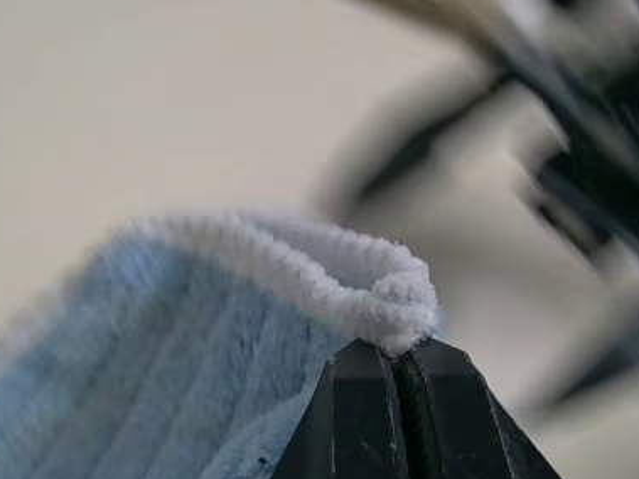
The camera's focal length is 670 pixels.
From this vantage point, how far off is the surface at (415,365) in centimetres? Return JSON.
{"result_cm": 8.1}
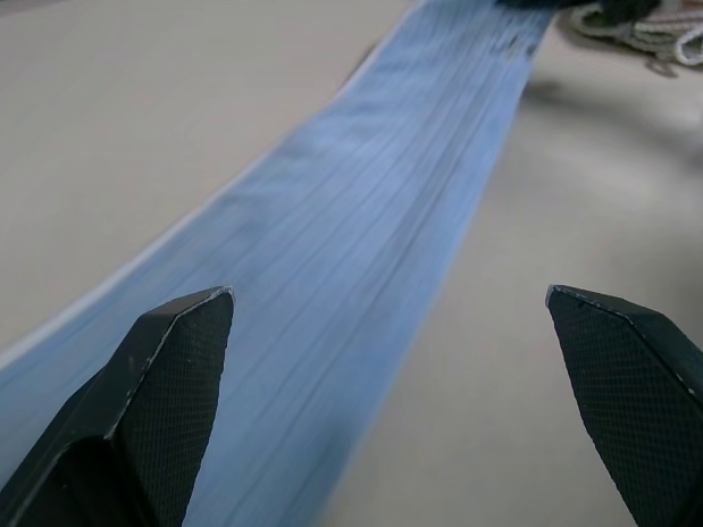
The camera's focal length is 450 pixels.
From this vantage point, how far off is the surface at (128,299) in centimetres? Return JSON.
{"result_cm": 17.2}
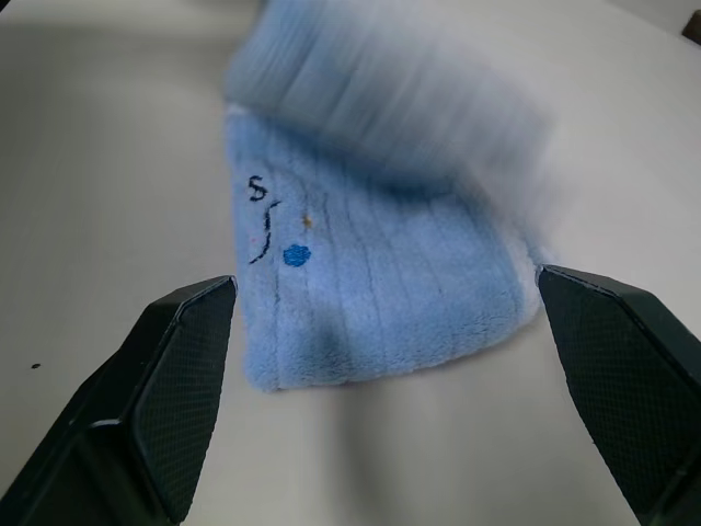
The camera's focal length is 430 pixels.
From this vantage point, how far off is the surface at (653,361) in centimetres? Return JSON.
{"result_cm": 6.5}
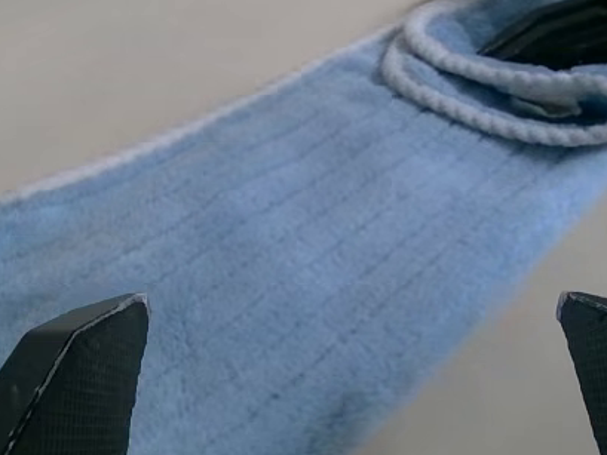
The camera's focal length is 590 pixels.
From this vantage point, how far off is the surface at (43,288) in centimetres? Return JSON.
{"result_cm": 15.1}
